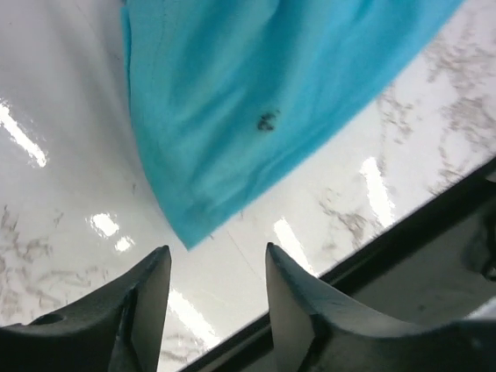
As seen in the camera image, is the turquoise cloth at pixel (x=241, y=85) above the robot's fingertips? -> Yes.
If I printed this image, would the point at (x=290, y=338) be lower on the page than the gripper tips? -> Yes.
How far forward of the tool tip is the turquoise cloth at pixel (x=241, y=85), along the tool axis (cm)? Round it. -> 7 centimeters.
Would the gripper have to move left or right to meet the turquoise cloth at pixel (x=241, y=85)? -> Right.
